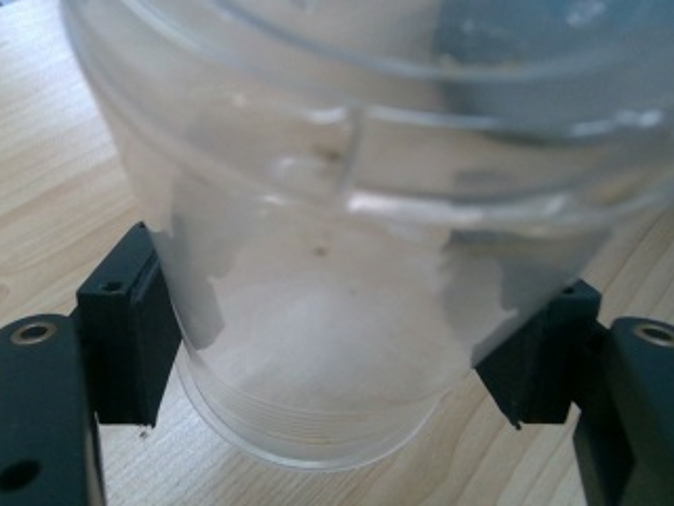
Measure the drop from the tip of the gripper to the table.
8.6 cm
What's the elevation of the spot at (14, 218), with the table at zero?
0.0 cm
